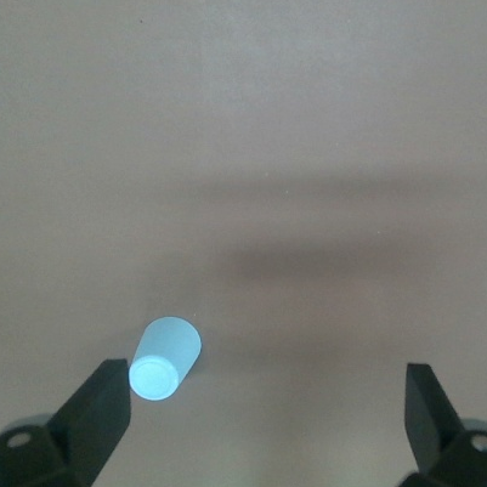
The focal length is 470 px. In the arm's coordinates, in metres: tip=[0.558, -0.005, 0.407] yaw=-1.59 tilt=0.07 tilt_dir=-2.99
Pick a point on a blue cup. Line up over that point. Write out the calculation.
Blue cup: at (165, 358)
Going straight down, the gripper lands at: (286, 189)
Error right in the image ≈ -0.136 m
Error up in the image ≈ -0.174 m
Image right, in the arm's axes = (cos(yaw), sin(yaw)) = (cos(-1.59), sin(-1.59)) = (-0.019, -1.000)
Image up, in the arm's axes = (-sin(yaw), cos(yaw)) = (1.000, -0.019)
Move = error right × image right + error up × image up = -0.136 × (-0.019, -1.000) + (-0.174) × (1.000, -0.019) = (-0.171, 0.139) m
New position = tip + move = (0.558, -0.005) + (-0.171, 0.139) = (0.387, 0.134) m
Distance to move = √((-0.171)² + 0.139²) = 0.220 m
Lined up to begin with (within 0.02 m)? 0.220 ≥ 0.02, so no
